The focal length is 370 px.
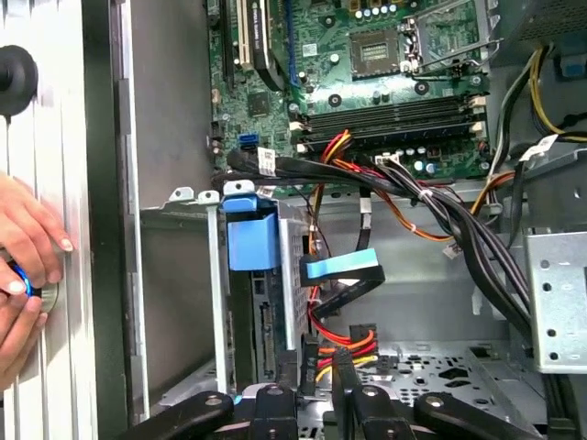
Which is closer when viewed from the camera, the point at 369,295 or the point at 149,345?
the point at 149,345

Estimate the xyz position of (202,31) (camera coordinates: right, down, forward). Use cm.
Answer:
(-8.7, -18.7, 35.1)

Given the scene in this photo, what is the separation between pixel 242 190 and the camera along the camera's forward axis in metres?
0.193

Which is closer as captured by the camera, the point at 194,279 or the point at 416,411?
the point at 416,411

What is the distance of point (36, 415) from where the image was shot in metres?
0.406

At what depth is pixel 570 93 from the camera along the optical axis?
29.3 centimetres

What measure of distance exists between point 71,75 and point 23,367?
0.339 meters

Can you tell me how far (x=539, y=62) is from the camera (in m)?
0.277

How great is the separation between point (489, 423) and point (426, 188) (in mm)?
180

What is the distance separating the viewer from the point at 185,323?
0.276 meters

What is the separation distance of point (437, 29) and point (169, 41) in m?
0.223

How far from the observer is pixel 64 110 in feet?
1.355

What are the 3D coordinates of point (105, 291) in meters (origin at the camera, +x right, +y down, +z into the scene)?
(-0.099, 0.036, 0.192)

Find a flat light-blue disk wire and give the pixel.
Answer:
[339, 271]

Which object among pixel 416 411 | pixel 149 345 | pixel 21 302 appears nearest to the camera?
pixel 416 411

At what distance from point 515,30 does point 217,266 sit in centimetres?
26.0

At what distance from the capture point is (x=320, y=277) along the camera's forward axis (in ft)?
0.511

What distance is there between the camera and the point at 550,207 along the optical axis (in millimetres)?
205
